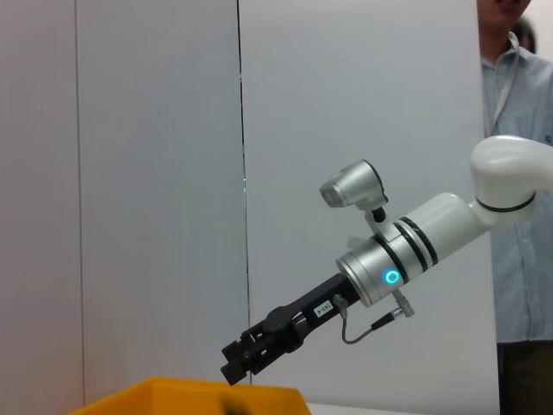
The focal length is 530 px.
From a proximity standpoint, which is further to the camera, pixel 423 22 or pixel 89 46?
pixel 423 22

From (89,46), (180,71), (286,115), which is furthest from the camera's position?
(286,115)

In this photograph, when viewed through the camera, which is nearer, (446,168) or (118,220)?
(118,220)

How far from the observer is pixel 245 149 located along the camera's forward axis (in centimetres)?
92.6

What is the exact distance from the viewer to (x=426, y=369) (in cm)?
83.3

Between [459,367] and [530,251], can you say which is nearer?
[459,367]

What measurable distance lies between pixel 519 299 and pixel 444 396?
336mm

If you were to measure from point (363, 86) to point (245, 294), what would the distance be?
15.89 inches

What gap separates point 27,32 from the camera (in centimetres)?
50.6

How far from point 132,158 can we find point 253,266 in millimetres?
352

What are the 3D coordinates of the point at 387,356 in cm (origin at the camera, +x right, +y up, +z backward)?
(17.7, -23.8, -85.1)

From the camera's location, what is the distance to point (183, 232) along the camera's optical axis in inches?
29.08

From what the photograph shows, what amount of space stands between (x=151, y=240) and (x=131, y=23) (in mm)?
270

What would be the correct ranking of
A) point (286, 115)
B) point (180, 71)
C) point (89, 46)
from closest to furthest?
point (89, 46) < point (180, 71) < point (286, 115)

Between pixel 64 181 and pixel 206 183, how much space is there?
0.287m

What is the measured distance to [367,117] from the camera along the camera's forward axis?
868 mm

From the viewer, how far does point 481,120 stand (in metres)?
0.819

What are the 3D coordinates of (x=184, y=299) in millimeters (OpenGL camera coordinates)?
(-128, -128, -732)

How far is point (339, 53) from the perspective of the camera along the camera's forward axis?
88.5 centimetres

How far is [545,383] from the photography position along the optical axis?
3.501ft

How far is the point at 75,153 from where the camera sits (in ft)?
1.828

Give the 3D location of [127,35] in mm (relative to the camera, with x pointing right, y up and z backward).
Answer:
(-183, 211, -651)

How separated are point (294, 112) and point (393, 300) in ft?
1.162
